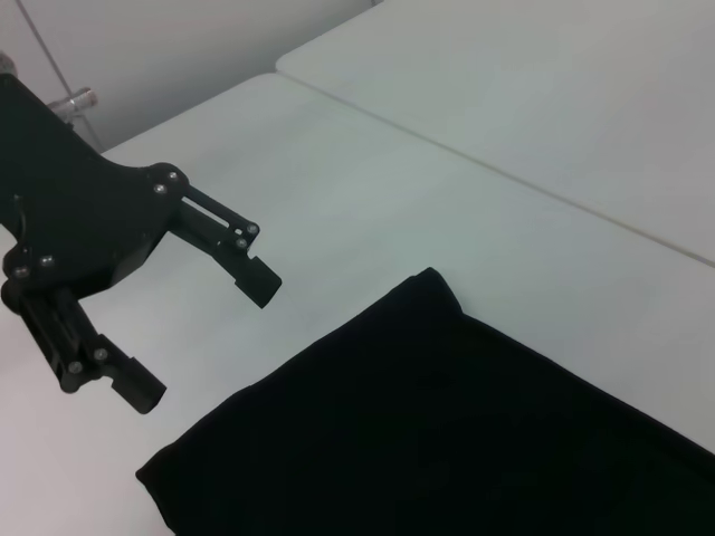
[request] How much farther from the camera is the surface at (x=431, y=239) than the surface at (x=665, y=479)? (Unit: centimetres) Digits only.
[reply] 17.9
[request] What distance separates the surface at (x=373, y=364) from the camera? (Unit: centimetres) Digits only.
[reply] 42.7
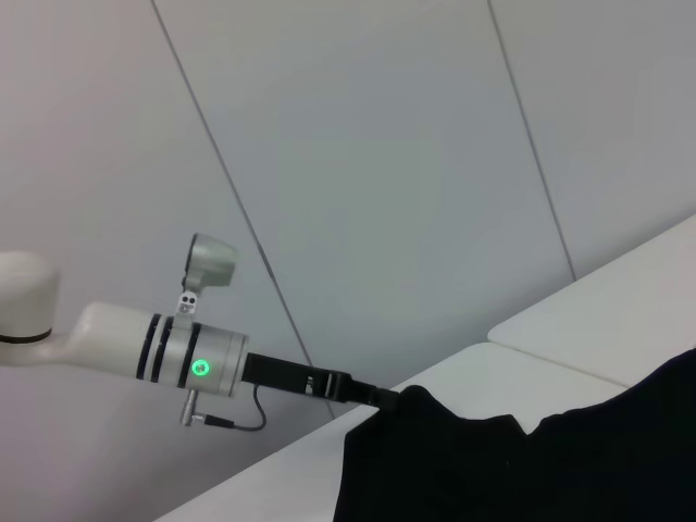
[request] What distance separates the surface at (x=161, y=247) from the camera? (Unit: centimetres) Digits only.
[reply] 79.9
